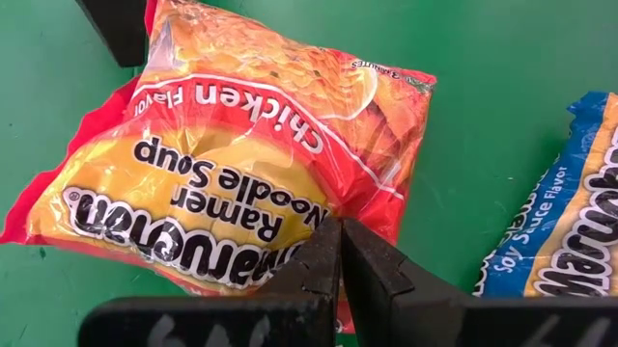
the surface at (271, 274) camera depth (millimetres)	93
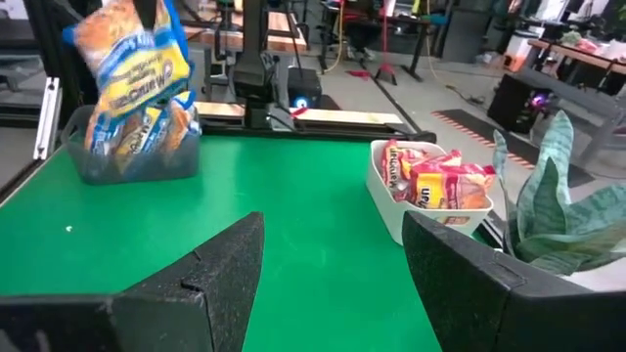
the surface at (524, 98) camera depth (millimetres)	3127
